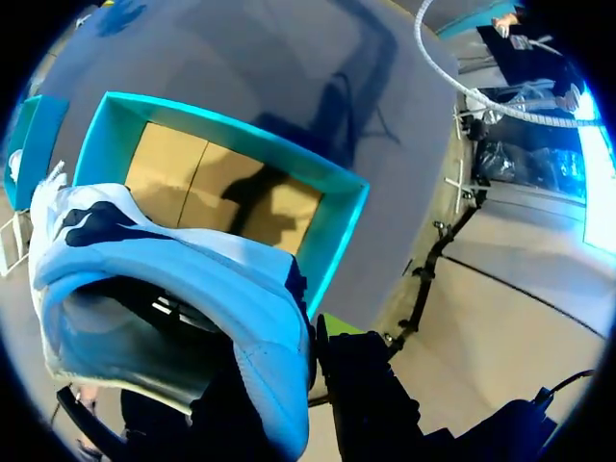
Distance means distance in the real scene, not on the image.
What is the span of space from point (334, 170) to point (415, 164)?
27.8 cm

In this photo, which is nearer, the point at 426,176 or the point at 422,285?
the point at 426,176

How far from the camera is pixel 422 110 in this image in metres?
0.344

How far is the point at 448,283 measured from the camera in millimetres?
1145

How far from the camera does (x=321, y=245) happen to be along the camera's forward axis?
10.07 inches

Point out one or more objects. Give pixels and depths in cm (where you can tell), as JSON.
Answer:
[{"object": "shoe", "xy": [173, 278]}, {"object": "open box", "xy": [333, 252], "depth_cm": 21.9}]

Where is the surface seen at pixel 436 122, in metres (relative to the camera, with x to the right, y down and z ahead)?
(0.312, -0.271, 0.357)

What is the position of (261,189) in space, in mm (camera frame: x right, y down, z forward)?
(-71, -74, 314)

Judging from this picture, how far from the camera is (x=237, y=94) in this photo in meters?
0.274

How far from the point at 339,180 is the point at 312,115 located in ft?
0.572

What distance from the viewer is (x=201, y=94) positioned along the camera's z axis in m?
0.259

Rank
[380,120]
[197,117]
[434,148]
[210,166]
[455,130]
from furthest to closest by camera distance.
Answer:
[455,130], [434,148], [380,120], [210,166], [197,117]

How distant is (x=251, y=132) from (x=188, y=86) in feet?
0.820

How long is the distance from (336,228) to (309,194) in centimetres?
11.8

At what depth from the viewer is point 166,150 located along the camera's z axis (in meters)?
0.263

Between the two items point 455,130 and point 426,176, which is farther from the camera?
point 455,130

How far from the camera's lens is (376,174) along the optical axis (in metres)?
0.353

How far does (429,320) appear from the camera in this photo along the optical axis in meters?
1.257
